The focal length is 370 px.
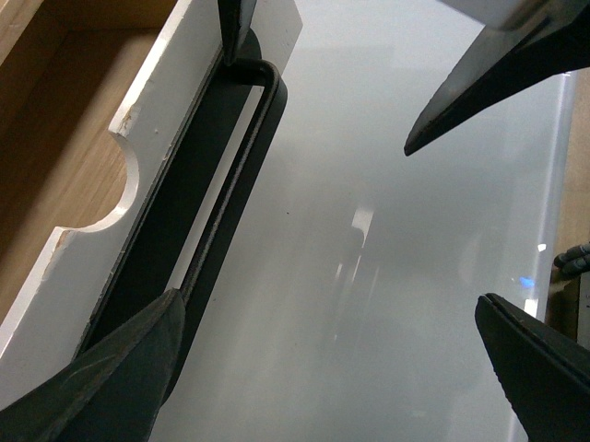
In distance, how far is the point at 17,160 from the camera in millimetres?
275

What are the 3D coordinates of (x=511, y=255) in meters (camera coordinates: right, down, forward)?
(0.154, 0.021, 0.260)

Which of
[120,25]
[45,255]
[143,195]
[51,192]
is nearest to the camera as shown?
[45,255]

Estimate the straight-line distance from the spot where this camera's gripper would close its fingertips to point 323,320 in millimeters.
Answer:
195

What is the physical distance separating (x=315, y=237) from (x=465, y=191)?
12.6 centimetres

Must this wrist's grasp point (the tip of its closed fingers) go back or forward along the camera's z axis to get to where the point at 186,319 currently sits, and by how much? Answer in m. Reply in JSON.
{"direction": "forward", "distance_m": 0.038}

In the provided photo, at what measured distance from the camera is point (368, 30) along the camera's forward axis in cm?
39.5

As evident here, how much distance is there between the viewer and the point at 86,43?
1.008 ft

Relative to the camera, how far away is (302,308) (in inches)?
11.74

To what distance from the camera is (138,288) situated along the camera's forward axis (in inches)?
6.03

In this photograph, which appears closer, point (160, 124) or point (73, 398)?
point (73, 398)

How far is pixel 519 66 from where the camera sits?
0.11m

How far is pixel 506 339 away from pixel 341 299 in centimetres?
20.5

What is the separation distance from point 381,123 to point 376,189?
0.07 metres

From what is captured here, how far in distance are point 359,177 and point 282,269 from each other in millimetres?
106

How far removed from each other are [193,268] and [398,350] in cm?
17.9

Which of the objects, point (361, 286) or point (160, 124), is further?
point (361, 286)

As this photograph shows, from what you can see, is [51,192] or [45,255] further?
[51,192]

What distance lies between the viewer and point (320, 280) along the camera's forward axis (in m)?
0.30

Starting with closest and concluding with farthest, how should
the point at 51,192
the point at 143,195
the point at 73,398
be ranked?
1. the point at 73,398
2. the point at 143,195
3. the point at 51,192

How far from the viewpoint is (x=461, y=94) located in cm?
12.4

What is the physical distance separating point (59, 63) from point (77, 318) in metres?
0.27

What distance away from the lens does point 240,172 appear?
15.6 cm

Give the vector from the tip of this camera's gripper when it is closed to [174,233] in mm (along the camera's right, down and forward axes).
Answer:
(-63, -18, 63)

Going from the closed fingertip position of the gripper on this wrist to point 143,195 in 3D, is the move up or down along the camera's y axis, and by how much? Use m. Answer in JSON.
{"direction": "up", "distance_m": 0.034}

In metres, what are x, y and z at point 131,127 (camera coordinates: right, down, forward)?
(-0.064, -0.039, 0.143)

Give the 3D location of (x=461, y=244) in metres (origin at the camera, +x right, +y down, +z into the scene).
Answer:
(0.125, 0.014, 0.274)
